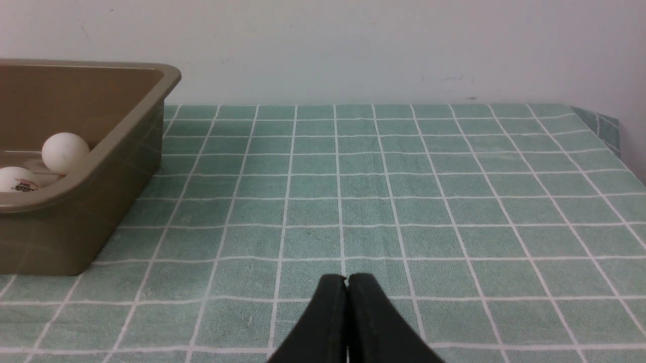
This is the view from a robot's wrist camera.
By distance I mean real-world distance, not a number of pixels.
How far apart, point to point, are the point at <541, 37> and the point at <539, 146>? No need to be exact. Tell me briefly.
Around 143 mm, point to point.
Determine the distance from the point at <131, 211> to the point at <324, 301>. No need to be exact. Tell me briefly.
Best guess: 353 mm.
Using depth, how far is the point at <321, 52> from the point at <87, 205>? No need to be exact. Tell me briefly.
About 333 mm.
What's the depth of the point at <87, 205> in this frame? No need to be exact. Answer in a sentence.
I'd say 318 mm.
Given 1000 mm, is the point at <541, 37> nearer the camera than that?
yes
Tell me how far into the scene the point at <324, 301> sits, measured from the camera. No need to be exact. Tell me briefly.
Depth: 98 mm.
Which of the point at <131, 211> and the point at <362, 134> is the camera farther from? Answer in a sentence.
The point at <362, 134>, it's more distant.
